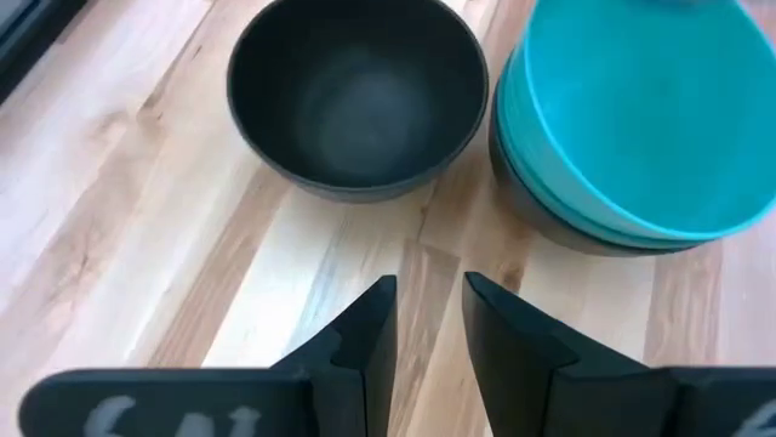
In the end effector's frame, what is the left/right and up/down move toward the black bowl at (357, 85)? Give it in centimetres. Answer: Left: 3.7 cm, then up: 5.2 cm
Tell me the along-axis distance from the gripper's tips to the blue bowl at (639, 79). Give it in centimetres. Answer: 17.8 cm
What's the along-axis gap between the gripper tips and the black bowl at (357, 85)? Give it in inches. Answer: 8.4 in
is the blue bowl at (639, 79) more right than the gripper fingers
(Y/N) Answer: Y
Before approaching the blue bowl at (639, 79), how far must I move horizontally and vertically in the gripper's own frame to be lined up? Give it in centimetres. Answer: Right: 15.3 cm, then up: 5.7 cm
